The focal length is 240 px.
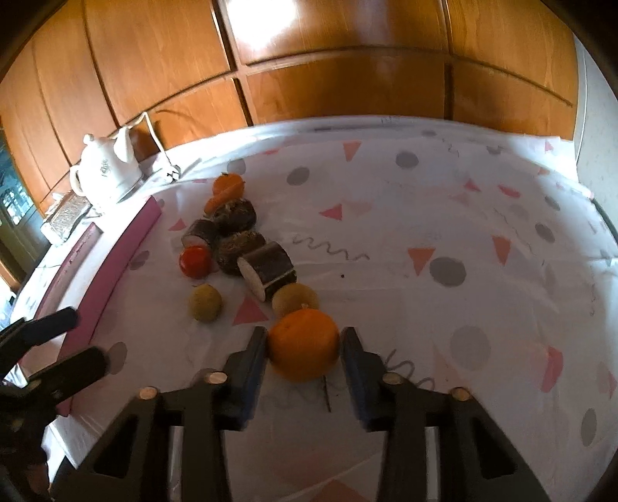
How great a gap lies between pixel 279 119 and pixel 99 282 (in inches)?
15.81

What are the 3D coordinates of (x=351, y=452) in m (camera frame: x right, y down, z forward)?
(0.024, 0.092, 0.092)

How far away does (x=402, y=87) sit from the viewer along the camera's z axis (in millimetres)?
295

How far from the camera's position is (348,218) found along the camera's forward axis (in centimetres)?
21.2

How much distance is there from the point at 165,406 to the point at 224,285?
0.126 meters

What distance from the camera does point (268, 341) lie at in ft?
0.363

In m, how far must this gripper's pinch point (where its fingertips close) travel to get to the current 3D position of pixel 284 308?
0.022

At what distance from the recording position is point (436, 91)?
281 mm

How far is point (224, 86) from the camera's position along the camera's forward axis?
339mm

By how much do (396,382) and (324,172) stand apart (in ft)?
0.820

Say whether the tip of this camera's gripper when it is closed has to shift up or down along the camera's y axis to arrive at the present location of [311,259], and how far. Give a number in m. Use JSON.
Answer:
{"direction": "up", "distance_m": 0.044}

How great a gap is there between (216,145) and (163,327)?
38.5 cm

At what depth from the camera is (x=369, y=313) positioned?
0.480 ft

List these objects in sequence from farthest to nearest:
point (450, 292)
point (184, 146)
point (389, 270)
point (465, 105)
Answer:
point (184, 146) > point (465, 105) > point (389, 270) > point (450, 292)

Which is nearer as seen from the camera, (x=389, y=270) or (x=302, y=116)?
(x=389, y=270)

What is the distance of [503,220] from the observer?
0.176 m

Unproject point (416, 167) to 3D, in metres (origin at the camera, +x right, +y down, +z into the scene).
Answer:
(0.135, -0.122, 0.243)

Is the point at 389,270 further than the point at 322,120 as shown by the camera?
No

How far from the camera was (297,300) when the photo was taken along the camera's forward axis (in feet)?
0.465

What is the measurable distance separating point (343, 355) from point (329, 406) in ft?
0.124

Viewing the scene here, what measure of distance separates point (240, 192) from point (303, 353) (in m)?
0.203

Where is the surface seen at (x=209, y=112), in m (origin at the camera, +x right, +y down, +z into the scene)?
(-0.192, -0.323, 0.382)

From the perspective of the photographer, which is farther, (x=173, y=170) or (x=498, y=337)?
(x=173, y=170)

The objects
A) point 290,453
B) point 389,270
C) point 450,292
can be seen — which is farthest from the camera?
point 389,270

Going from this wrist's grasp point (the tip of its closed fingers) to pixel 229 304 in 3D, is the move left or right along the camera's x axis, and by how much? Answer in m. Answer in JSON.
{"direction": "left", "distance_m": 0.056}

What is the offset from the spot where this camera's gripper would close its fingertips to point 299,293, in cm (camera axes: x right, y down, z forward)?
(-0.4, -2.2, 1.4)

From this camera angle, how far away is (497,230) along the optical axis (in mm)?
168
